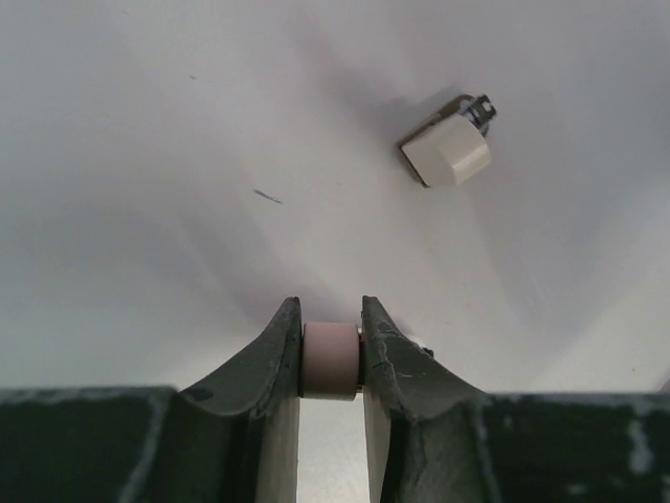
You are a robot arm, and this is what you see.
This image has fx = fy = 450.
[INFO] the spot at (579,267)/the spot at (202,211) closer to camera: spot at (202,211)
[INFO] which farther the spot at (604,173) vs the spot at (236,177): spot at (604,173)
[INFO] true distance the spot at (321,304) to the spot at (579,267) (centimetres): 17.2
